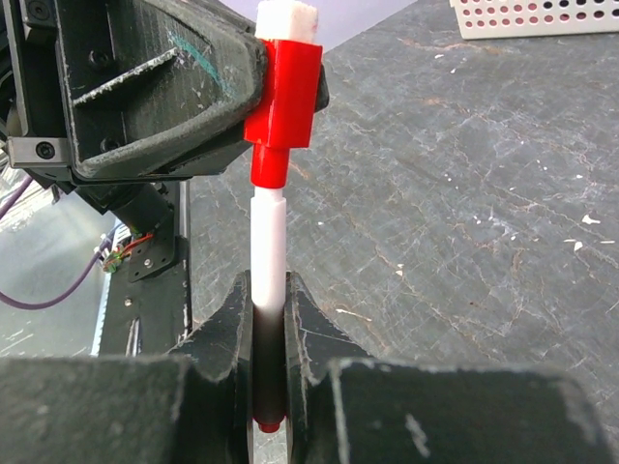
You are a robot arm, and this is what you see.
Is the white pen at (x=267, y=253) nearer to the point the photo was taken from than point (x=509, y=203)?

Yes.

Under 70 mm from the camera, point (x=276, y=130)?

No.

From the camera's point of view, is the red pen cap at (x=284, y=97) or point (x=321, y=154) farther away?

Point (x=321, y=154).

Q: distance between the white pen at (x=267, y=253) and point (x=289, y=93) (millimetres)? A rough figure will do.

39 mm.

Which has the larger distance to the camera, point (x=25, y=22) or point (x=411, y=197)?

Point (x=411, y=197).

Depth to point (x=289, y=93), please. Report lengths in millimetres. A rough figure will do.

92 mm.

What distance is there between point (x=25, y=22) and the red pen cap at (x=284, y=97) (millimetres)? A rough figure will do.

103 mm.

